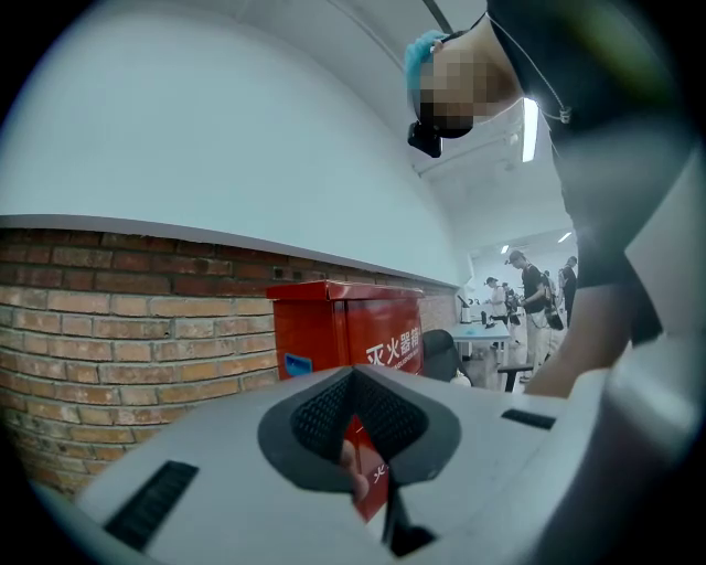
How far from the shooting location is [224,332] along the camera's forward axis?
395mm

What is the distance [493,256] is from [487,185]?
64.33 inches

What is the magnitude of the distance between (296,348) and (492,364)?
367.5cm

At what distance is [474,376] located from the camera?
216.8 cm

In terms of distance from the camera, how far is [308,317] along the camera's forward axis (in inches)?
9.11

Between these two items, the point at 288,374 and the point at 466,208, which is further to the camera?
the point at 466,208

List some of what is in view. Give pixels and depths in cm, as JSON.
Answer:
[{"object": "box", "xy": [348, 326], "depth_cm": 22.0}]

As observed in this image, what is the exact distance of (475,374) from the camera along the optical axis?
221.0cm

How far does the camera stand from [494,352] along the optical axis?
105.91 inches

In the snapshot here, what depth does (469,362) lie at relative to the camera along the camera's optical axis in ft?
8.440

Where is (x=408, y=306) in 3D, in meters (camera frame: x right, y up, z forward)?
(0.133, -0.056, 0.382)

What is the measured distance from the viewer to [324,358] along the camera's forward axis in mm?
211

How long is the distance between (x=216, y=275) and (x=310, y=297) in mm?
391

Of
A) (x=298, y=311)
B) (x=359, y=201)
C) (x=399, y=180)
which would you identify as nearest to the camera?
(x=298, y=311)

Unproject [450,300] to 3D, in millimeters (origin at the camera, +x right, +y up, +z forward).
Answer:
(1555, -284, 2414)

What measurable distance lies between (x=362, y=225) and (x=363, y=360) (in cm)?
60.0

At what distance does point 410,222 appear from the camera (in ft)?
3.797

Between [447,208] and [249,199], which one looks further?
[447,208]
